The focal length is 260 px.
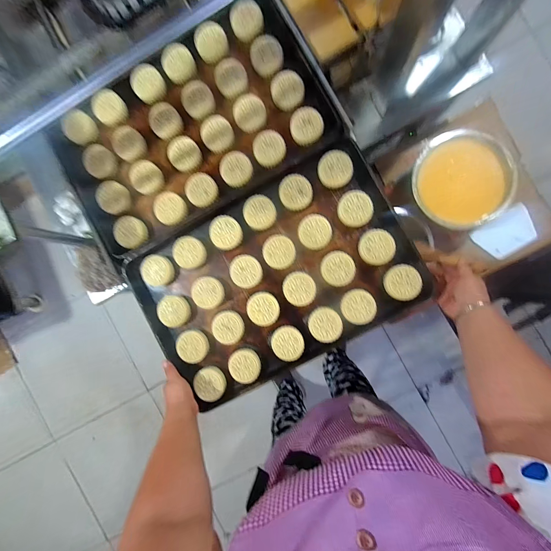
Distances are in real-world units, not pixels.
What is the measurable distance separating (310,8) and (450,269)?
2.065 feet

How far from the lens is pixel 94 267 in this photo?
62.8 centimetres

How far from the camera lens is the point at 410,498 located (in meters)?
0.243

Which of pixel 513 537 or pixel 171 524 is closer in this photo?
pixel 513 537

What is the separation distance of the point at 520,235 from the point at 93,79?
3.234 feet

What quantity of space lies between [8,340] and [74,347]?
0.330 m

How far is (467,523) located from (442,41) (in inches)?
32.91

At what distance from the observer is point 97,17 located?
39.6cm

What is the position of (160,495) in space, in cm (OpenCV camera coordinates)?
(-15.3, 29.2, 34.8)

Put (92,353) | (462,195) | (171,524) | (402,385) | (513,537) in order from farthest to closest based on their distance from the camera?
1. (92,353)
2. (402,385)
3. (462,195)
4. (171,524)
5. (513,537)

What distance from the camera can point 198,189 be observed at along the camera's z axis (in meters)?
0.589

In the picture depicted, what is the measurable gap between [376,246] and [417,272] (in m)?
0.101

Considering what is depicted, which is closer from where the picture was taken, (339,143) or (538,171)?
(339,143)

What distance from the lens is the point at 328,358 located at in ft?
3.872

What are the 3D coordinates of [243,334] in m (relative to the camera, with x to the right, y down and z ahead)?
(-0.073, 0.134, 0.594)

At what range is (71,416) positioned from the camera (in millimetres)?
1411

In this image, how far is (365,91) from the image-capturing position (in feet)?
1.991

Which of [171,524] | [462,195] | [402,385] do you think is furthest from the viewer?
[402,385]

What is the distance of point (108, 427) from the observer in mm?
1403

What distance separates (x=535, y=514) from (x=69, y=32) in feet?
4.040

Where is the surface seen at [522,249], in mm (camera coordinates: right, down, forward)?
(652, -68, 678)

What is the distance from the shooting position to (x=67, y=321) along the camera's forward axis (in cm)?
143.0
